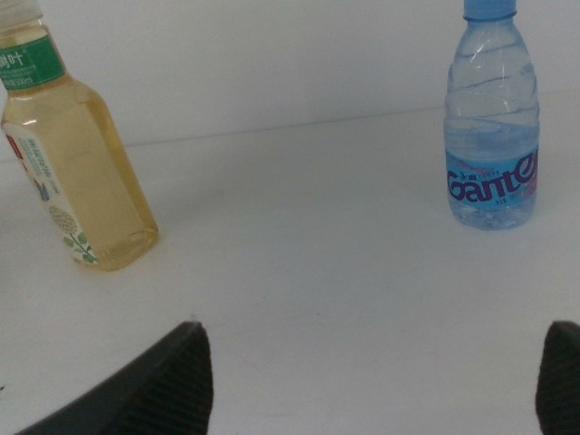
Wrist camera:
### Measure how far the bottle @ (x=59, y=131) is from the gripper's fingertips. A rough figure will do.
about 333 mm

